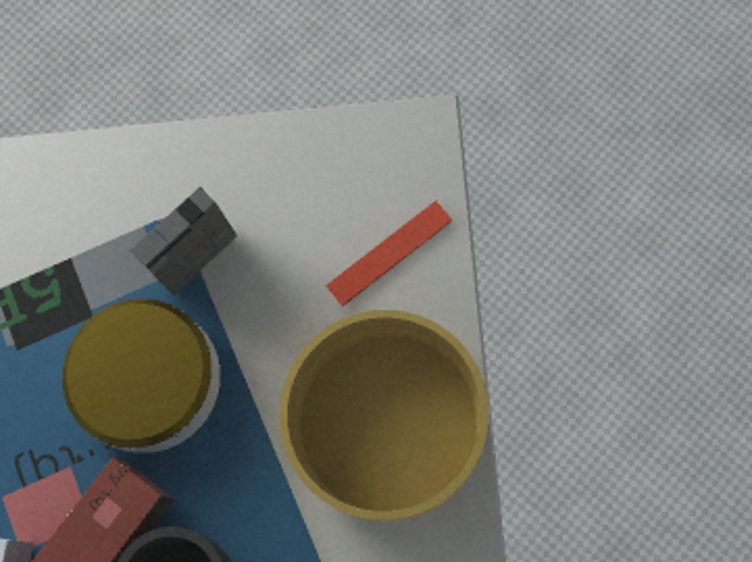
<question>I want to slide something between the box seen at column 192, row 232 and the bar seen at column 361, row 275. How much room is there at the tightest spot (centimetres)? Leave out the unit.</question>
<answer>6.3</answer>
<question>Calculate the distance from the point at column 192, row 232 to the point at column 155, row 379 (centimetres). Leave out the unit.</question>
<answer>8.5</answer>
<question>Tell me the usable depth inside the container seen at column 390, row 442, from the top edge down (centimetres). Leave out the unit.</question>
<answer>4.4</answer>
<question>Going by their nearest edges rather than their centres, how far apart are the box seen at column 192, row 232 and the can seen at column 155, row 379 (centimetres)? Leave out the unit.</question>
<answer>1.0</answer>
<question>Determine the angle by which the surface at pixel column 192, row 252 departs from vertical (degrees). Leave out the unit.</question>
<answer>0</answer>
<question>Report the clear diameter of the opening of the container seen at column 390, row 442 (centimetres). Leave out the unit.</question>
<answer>10.4</answer>
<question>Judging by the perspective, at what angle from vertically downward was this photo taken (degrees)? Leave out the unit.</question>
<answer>14</answer>
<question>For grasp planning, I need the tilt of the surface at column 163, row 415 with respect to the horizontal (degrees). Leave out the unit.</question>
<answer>1</answer>
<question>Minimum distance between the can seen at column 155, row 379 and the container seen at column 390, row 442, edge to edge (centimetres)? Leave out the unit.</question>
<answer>4.5</answer>
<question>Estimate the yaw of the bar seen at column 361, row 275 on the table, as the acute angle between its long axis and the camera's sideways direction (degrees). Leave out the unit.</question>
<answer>38</answer>
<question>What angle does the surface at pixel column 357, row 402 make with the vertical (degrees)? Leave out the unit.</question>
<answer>90</answer>
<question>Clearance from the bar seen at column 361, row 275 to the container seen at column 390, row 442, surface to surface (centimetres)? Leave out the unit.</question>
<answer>2.2</answer>
